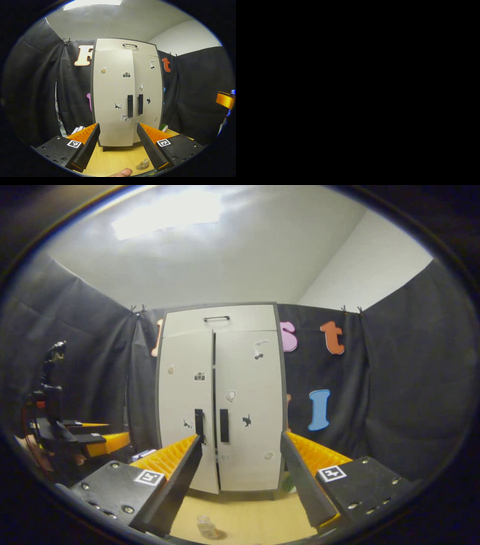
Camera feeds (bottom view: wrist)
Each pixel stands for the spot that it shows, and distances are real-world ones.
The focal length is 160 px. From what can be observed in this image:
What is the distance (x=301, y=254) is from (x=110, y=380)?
8.154 ft

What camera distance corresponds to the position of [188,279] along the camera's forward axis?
1905 mm

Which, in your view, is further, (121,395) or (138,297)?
(138,297)

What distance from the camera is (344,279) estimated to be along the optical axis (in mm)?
1254

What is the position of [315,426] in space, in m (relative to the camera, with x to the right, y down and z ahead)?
(0.497, 0.450, 0.890)

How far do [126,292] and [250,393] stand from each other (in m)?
2.653

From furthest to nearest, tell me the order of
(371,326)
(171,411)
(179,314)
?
(371,326)
(179,314)
(171,411)

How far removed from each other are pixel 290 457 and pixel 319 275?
2564 millimetres

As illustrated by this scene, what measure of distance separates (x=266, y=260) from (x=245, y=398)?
2.052 meters

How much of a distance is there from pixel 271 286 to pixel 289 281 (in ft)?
0.963

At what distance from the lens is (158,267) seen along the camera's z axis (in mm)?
1546

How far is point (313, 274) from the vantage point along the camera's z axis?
185.4cm

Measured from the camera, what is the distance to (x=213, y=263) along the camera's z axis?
1.686 metres

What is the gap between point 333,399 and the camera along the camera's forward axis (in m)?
0.916

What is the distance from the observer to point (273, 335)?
2.119 feet

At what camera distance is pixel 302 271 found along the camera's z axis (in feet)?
5.957

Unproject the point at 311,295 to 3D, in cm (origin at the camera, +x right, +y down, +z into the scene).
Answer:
(109.0, -120.7, 206.6)

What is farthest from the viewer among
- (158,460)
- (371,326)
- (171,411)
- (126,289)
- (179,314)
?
(126,289)

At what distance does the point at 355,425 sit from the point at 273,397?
2.720 feet

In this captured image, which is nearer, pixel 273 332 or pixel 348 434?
pixel 273 332

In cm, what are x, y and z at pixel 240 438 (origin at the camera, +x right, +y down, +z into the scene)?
(0.2, 31.7, 54.8)

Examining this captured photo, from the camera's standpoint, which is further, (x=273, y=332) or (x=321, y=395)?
(x=321, y=395)

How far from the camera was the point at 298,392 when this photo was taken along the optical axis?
93.4 centimetres
